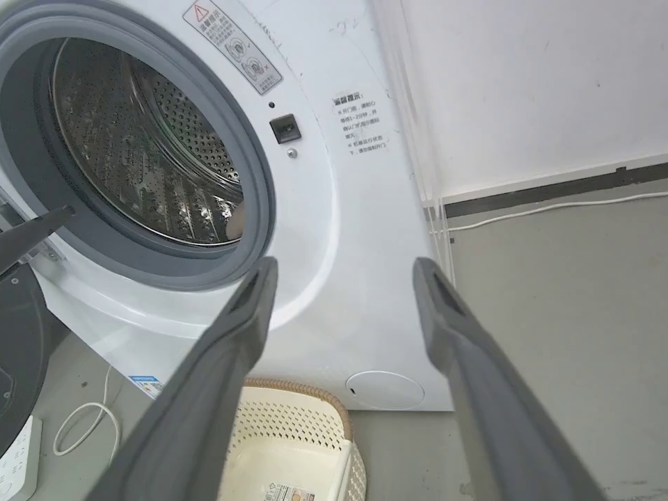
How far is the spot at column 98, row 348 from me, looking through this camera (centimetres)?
about 59.4 centimeters
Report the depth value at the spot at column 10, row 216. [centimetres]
about 43.2 centimeters
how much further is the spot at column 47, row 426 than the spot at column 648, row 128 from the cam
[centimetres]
about 15.4 centimeters
